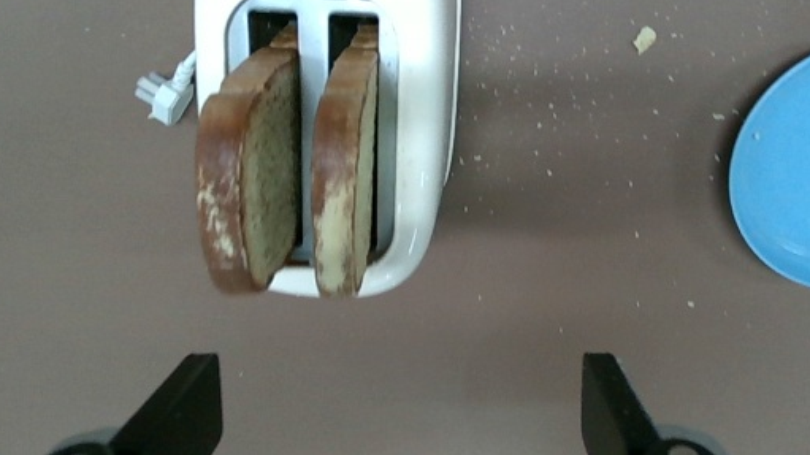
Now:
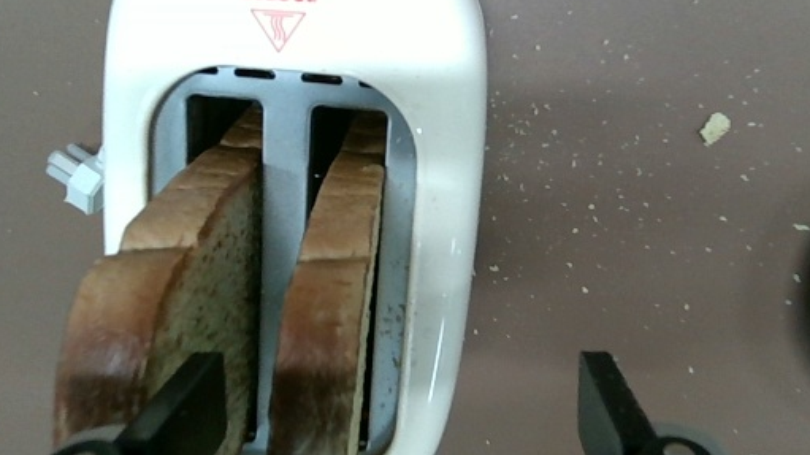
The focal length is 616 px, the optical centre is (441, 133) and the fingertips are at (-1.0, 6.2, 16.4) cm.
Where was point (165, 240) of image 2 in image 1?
[245, 88]
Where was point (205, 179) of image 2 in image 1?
[264, 60]
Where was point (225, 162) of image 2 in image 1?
[275, 53]
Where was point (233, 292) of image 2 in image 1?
[285, 137]
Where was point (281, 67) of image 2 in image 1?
out of view
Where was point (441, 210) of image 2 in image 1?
[416, 78]
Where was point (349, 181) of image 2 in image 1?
[354, 58]
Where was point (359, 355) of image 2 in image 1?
[360, 141]
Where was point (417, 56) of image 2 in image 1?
out of view
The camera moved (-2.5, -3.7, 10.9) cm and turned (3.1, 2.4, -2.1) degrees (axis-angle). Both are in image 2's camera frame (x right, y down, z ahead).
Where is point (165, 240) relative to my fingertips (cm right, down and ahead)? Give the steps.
Match in image 1: (245, 88)
Lens distortion: small
With the camera's turn undone = (245, 88) rotated by (-3.1, -2.4, 2.1) degrees = (218, 113)
Parallax in y = 113 − 240 = -127 px
Pixels from centre = 113 − 133 = -20 px
Depth = (focal length × move down − pixels from centre × move ahead) ÷ parallax = (616 × (-3.7) − (-20) × 10.9) ÷ (-127) = (-2279.2 − (-218)) ÷ (-127) = -2061.2 ÷ (-127) = 16.2 cm
Right of the camera = (x − centre x) × depth ÷ focal length = (165 − 441) × 16.2 ÷ 616 = -7.3 cm
Down from the camera = (y − centre y) × depth ÷ focal length = (240 − 133) × 16.2 ÷ 616 = 2.8 cm
Offset = (right, down, depth) − fingertips = (-7.3, 2.8, 16.2) − (-1.0, 6.2, 16.4) = (-6.3, -3.4, -0.2) cm
Between the fingers? no
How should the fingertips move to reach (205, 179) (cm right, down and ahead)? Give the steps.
Match in image 1: (264, 60)
Lens distortion: small
With the camera's turn undone = (264, 60) rotated by (-3.1, -2.4, 2.1) degrees = (239, 86)
Parallax in y = 86 − 179 = -93 px
Pixels from centre = 86 − 133 = -47 px
Depth = (focal length × move down − pixels from centre × move ahead) ÷ parallax = (616 × (-3.7) − (-47) × 10.9) ÷ (-93) = (-2279.2 − (-512.3)) ÷ (-93) = -1766.9 ÷ (-93) = 19.0 cm
Right of the camera = (x − centre x) × depth ÷ focal length = (205 − 441) × 19.0 ÷ 616 = -7.3 cm
Down from the camera = (y − centre y) × depth ÷ focal length = (179 − 133) × 19.0 ÷ 616 = 1.4 cm
Offset = (right, down, depth) − fingertips = (-7.3, 1.4, 19.0) − (-1.0, 6.2, 16.4) = (-6.3, -4.8, 2.6) cm
Between the fingers? no
